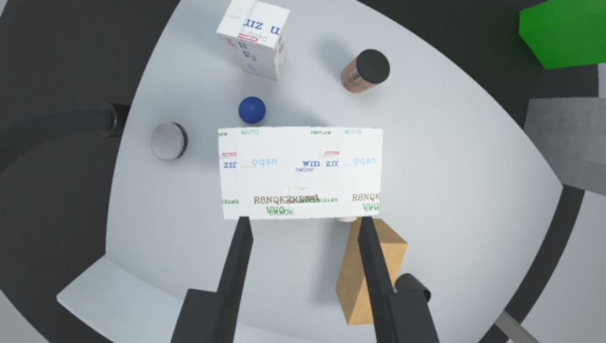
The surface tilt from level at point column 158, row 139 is 0°.
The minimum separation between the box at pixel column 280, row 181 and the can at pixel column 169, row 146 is 14.2 centimetres.
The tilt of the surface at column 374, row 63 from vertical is 90°.
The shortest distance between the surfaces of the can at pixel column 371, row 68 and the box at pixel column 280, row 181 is 9.0 centimetres.
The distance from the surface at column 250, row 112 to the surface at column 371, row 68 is 23.6 centimetres.
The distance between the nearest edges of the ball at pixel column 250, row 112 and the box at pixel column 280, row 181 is 1.0 centimetres.
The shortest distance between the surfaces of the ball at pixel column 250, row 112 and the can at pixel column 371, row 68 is 17.2 centimetres.
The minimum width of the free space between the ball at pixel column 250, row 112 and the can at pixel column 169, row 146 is 13.0 centimetres.
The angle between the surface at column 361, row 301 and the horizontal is 0°.
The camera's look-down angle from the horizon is 79°.
